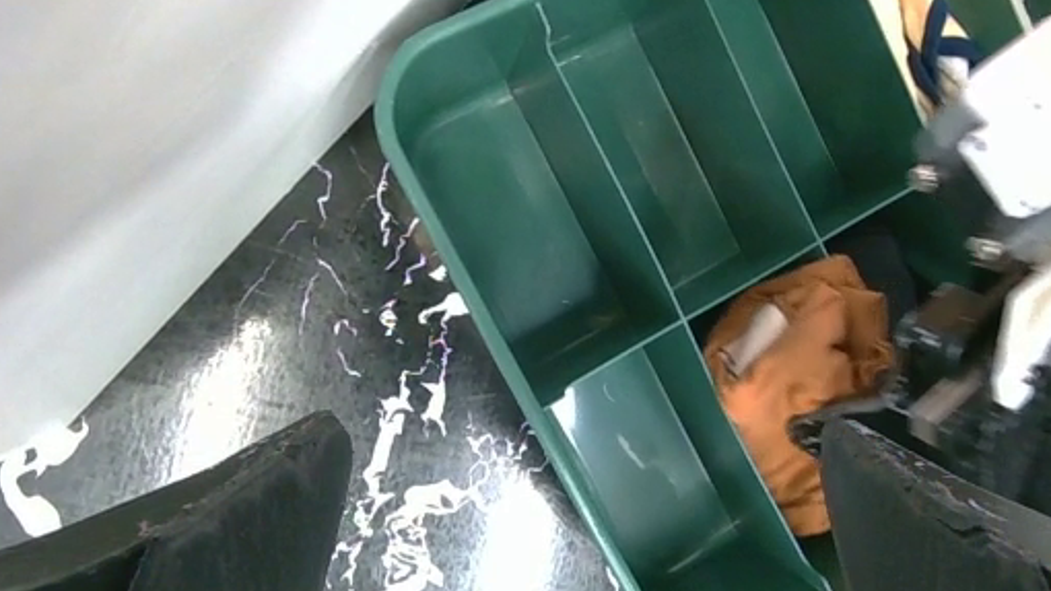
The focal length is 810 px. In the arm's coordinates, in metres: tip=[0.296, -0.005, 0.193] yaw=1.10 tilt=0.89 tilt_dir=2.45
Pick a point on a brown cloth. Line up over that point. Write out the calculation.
Brown cloth: at (831, 351)
Spot straight below the gripper: (504, 386)
Error right in the picture ≈ 0.126 m
Error up in the picture ≈ 0.011 m
Picture right, in the arm's axes = (cos(yaw), sin(yaw)) = (cos(1.10), sin(1.10)) = (0.454, 0.891)
Picture up, in the arm's axes = (-sin(yaw), cos(yaw)) = (-0.891, 0.454)
Move = error right × picture right + error up × picture up = 0.126 × (0.454, 0.891) + 0.011 × (-0.891, 0.454) = (0.047, 0.117) m
New position = tip + move = (0.296, -0.005) + (0.047, 0.117) = (0.343, 0.112) m
Length of the move = √(0.047² + 0.117²) = 0.126 m
Lined up before the move (within 0.02 m)? 0.126 ≥ 0.02, so no
